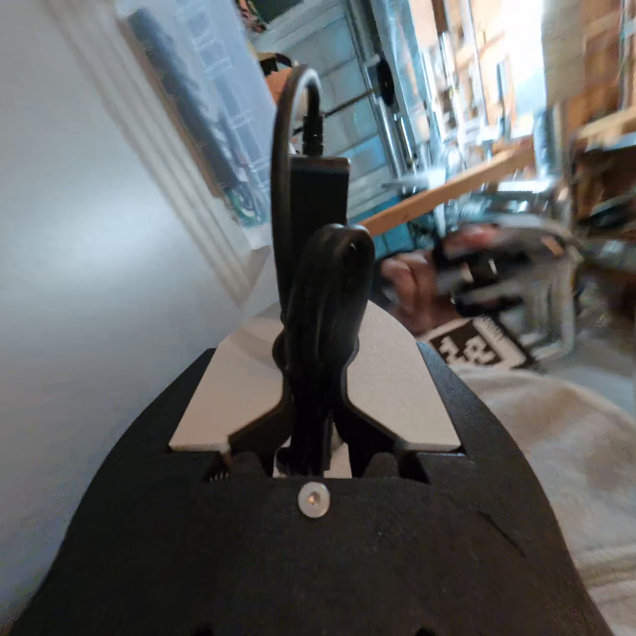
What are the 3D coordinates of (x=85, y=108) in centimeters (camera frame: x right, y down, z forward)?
(-14.2, -12.7, 16.2)

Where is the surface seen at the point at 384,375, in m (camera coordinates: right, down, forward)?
(0.020, 0.018, 0.082)

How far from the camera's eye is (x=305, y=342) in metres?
0.080

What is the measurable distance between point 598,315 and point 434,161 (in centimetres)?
308.9

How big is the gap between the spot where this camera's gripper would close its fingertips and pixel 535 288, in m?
0.169

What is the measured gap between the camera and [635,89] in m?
2.113

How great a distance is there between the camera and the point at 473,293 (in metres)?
0.239

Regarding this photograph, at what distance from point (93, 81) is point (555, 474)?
1.575 ft

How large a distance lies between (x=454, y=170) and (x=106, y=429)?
4377 millimetres

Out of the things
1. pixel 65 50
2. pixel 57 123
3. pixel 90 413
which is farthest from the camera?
pixel 65 50

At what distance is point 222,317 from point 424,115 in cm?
567.6

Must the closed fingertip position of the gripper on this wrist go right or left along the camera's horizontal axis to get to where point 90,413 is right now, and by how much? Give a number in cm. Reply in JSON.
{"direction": "left", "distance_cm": 8.4}

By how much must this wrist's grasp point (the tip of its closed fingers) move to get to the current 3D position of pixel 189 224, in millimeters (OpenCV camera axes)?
(-109, -71, 86)

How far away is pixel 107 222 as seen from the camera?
14.4 cm

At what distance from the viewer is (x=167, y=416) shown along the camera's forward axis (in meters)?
0.069

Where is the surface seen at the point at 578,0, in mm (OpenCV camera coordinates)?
(1666, -2030, 1706)

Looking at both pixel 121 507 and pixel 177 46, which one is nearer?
pixel 121 507

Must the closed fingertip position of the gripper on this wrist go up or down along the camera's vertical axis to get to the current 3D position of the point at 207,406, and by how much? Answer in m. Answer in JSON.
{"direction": "down", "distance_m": 0.033}

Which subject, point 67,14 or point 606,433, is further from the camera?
point 606,433

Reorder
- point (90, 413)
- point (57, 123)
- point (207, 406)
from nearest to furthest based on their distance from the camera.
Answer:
1. point (207, 406)
2. point (90, 413)
3. point (57, 123)

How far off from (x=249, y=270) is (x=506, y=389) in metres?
0.346

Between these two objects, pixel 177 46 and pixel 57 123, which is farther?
pixel 177 46

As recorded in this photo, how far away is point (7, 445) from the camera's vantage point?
3.04 inches

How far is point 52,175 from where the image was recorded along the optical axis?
0.124 meters

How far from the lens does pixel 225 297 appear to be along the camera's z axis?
0.781ft

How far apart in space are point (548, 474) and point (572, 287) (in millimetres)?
2947

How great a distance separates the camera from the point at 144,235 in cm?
16.9
